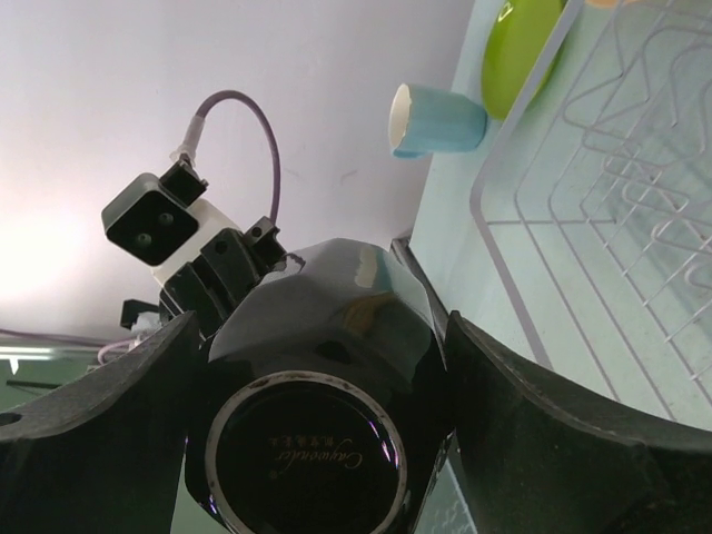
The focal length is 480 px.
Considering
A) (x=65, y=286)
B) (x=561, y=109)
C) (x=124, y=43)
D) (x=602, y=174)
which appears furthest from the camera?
(x=65, y=286)

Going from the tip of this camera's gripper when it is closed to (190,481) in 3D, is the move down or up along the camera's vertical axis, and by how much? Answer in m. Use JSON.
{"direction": "down", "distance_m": 0.034}

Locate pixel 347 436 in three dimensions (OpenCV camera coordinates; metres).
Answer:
(-0.002, 0.039, 0.112)

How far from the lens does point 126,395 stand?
83mm

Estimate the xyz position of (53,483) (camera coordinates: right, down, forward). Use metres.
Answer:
(-0.040, 0.028, 0.060)

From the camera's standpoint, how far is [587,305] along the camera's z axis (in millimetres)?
436

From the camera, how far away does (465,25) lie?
2.542ft

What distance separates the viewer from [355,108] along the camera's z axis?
0.814 meters

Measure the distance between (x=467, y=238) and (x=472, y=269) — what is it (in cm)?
4.7

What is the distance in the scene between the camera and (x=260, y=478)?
11.2 cm

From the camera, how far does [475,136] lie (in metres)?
0.634

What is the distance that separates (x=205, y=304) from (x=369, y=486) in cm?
17.2

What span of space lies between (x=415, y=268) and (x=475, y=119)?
11.41 inches

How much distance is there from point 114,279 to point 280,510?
899 millimetres

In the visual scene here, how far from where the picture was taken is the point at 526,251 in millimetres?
529

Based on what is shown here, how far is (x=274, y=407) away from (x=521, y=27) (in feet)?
1.916

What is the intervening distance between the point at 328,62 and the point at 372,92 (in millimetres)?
88

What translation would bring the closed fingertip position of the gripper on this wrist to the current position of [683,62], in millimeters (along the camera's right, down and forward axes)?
(248, -166, 210)

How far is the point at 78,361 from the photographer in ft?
3.159

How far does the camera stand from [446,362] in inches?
5.60

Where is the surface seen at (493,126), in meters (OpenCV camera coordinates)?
(0.174, -0.179, 0.618)

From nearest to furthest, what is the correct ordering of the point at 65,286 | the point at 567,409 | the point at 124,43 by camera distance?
the point at 567,409
the point at 124,43
the point at 65,286

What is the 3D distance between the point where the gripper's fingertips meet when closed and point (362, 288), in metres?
0.021

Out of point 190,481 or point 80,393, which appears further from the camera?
point 190,481

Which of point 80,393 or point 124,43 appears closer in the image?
point 80,393

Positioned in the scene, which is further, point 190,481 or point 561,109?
point 561,109

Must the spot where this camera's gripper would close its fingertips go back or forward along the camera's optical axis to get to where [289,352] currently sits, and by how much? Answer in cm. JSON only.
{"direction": "back", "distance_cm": 3.7}
